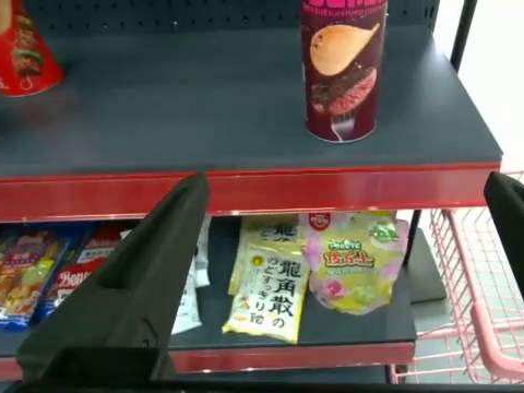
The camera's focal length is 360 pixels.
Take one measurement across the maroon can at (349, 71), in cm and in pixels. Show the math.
Real size ≈ 5.9 cm
Endpoints: (304, 71), (380, 71)
Size in pixels = 380 - 304 = 76 px
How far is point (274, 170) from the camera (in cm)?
30.1
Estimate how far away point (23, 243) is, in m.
0.729
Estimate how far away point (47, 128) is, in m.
0.355
